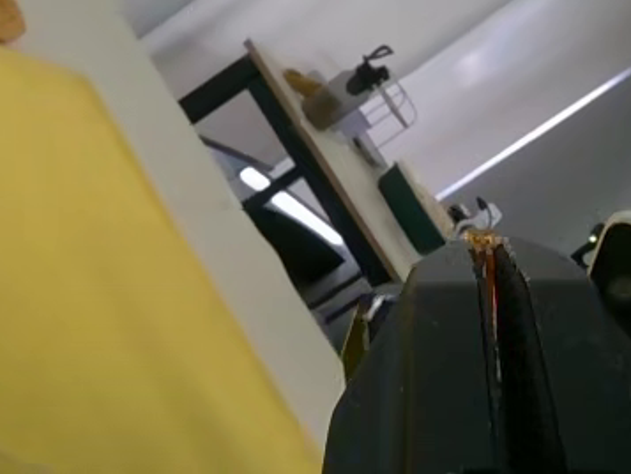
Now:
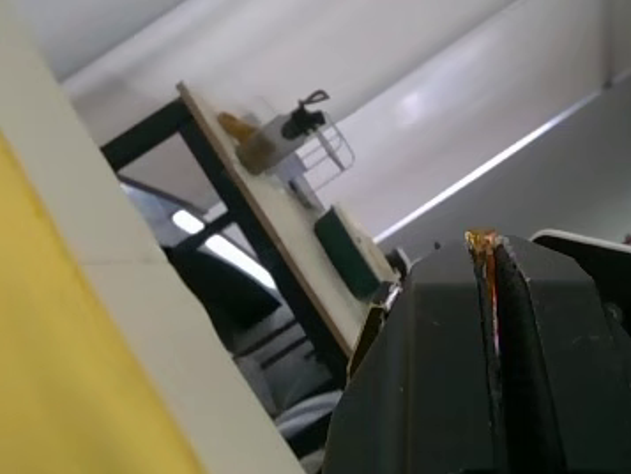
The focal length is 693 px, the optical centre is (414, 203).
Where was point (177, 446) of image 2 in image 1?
[259, 378]
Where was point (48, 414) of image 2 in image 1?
[145, 340]
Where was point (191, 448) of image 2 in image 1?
[272, 381]
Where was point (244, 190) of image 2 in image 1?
[311, 144]
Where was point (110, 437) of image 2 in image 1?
[200, 365]
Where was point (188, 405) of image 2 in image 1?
[267, 342]
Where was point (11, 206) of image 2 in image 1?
[103, 150]
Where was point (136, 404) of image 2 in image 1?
[222, 337]
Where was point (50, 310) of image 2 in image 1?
[142, 247]
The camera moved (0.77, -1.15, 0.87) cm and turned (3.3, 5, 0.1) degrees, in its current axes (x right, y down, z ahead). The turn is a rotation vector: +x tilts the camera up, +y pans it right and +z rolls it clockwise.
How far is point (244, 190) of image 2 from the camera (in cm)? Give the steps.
In image 1: (311, 144)
Lens distortion: small
With the camera's turn undone = (311, 144) rotated by (-3.3, -5, -0.1) degrees = (249, 184)
Shift in y = 184 - 190 = -6 px, too small to triangulate
Depth ~ 138.0 cm
